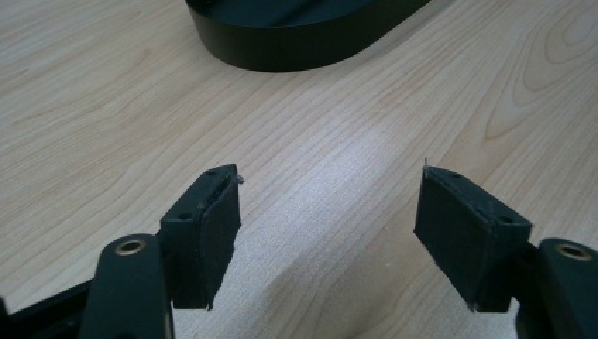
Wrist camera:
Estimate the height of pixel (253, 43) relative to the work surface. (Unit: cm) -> It's 2.0 centimetres up.
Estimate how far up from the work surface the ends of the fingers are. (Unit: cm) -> I'd estimate 2.8 centimetres.
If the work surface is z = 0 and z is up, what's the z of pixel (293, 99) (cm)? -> Its height is 0.0 centimetres.
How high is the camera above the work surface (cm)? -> It's 12.7 centimetres up.
